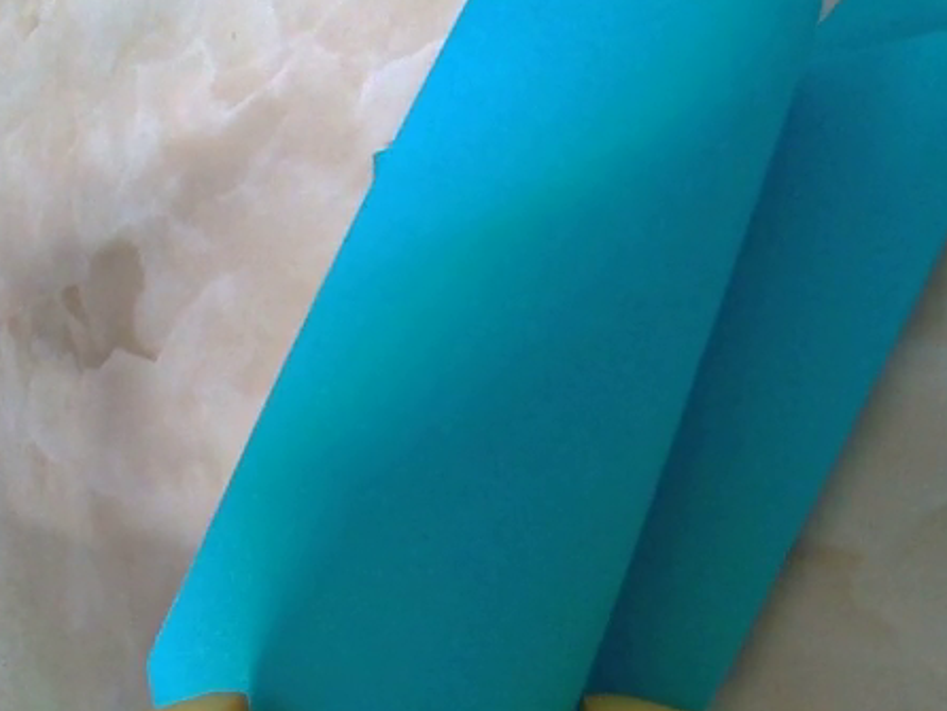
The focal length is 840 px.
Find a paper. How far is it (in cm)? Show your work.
Position in the image: (402, 582)
Edge pixels: (319, 294), (793, 532)
Span in the image = √((793 - 319)² + (532 - 294)²) = 530 px
Actual span ≈ 5.7 cm
Depth = focal length · actual span / span in the image = 840 · 5.7 / 530 = 9.0 cm
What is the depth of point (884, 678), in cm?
8.0
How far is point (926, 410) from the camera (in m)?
0.076
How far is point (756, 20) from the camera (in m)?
0.073
